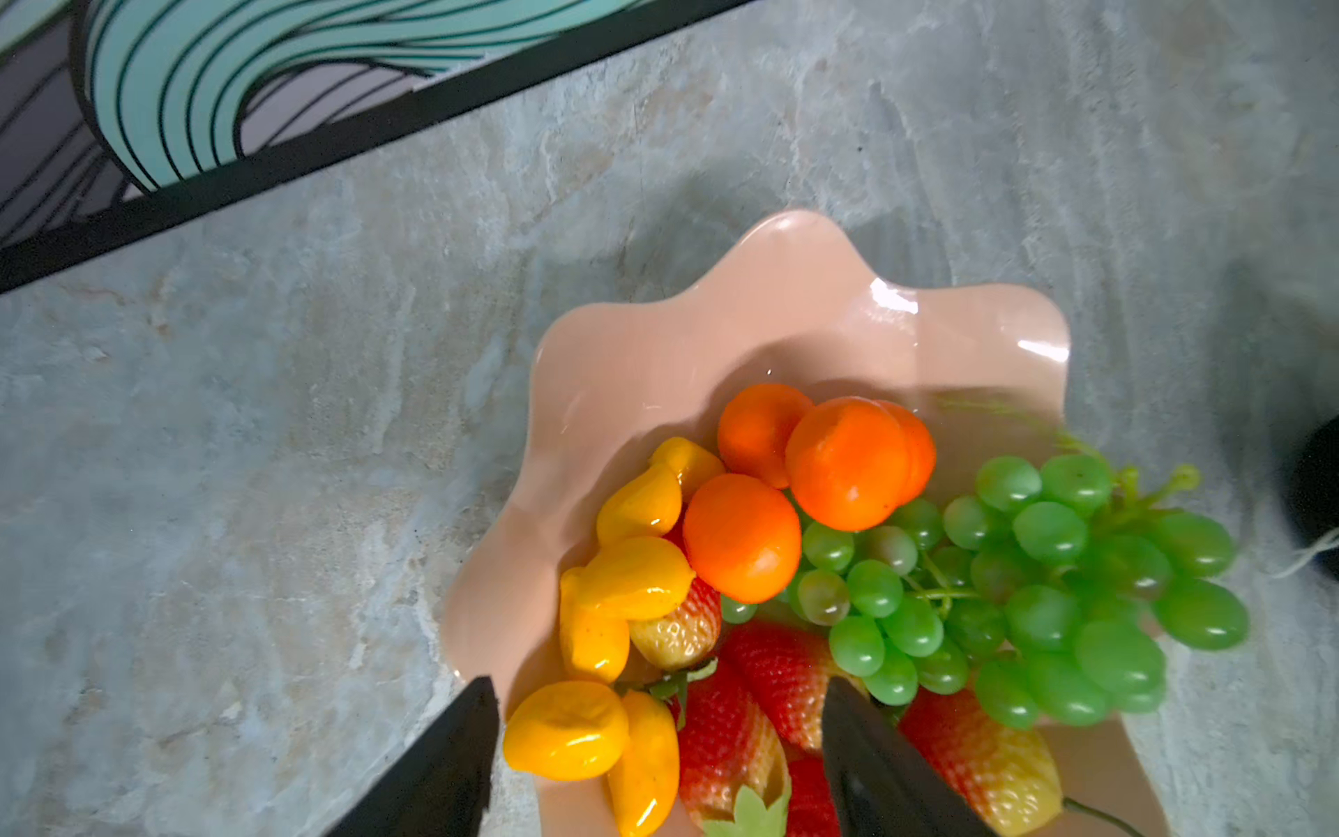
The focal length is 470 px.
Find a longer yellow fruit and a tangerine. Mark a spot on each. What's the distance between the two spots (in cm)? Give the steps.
Longer yellow fruit: at (565, 742), depth ≈ 14.6 cm
Tangerine: at (741, 521), depth ≈ 16.5 cm
Gap in the image plane ≈ 8.4 cm
Depth gap = 16.5 - 14.6 = 1.9 cm
Total distance = √(gap in the image plane² + depth gap²) = √(8.4² + 1.9²) = 8.6 cm
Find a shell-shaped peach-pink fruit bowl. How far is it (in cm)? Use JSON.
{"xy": [792, 315], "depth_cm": 19.4}
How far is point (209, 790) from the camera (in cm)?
19.7
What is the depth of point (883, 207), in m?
0.250
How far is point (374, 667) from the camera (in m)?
0.207
